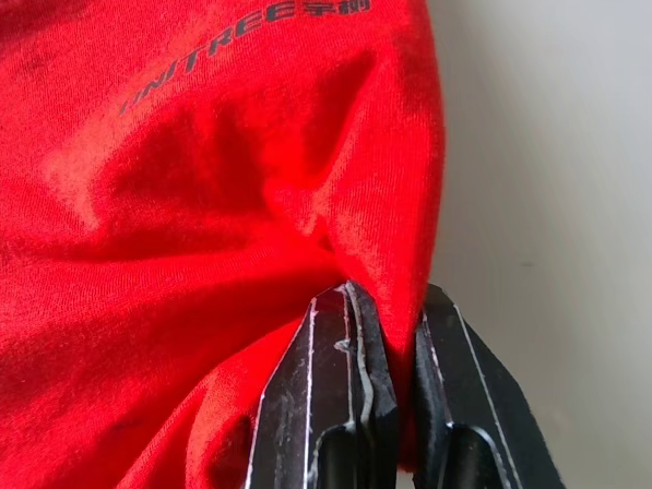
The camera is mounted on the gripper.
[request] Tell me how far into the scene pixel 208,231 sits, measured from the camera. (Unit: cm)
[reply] About 10.1 centimeters from the camera.
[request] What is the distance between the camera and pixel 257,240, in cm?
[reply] Pixel 257,240 sits about 10.0 centimeters away.
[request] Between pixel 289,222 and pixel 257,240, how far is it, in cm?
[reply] Around 0.9 centimeters, point to point.
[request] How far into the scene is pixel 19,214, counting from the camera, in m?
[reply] Roughly 0.109 meters.
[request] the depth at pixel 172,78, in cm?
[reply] It's 10.1 centimeters away.
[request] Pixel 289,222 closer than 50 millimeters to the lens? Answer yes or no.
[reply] No.
